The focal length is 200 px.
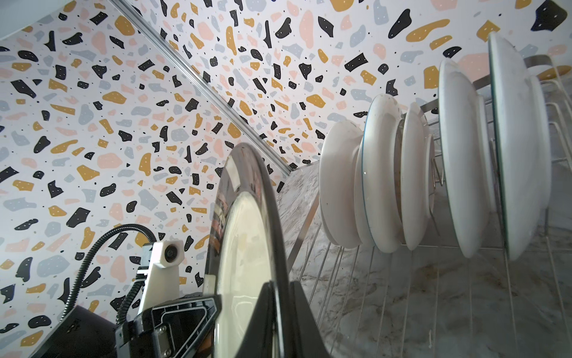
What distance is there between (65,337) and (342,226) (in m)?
0.341

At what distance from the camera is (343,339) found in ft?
0.995

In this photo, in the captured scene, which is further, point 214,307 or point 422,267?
point 422,267

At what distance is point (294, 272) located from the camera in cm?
47.6

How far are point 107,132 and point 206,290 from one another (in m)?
0.711

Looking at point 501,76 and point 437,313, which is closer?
point 501,76

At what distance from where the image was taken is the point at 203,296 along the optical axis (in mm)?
236

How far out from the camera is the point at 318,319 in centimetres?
35.2

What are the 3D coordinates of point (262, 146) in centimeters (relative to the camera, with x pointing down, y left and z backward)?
(-13.3, 9.1, -92.5)

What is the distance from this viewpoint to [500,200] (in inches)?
5.74

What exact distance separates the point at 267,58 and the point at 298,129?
0.251m

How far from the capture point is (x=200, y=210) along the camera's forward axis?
775 mm

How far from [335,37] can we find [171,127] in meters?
0.635

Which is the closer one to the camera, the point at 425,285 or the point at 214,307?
the point at 214,307

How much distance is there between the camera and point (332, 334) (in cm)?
32.1

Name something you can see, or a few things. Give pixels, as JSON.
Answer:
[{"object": "big plate", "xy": [244, 248]}]

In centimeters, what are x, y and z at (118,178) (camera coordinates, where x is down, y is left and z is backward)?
(0.4, 54.1, -66.4)

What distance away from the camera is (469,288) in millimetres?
235
